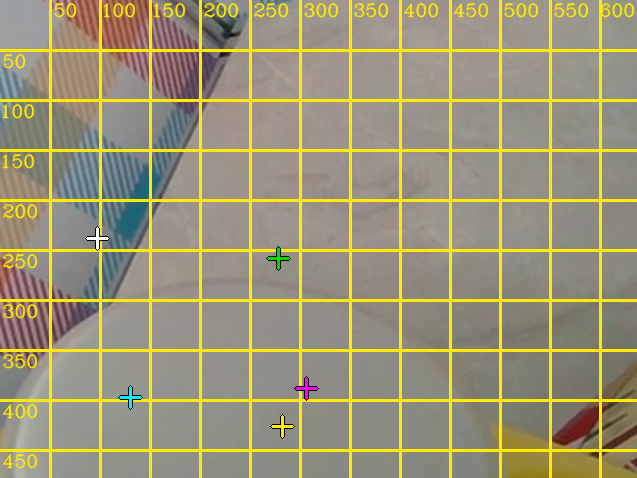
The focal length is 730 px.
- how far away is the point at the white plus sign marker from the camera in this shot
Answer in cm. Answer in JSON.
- {"answer_cm": 79.5}
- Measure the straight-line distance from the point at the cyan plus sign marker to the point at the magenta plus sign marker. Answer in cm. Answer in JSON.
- {"answer_cm": 1.5}
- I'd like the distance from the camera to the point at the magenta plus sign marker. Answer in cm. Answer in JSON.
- {"answer_cm": 6.6}
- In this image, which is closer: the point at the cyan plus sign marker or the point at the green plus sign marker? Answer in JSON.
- {"answer": "point at the cyan plus sign marker"}
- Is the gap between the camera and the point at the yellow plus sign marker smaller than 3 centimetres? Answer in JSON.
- {"answer": false}
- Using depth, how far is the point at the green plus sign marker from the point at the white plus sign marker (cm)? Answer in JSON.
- {"answer_cm": 29.5}
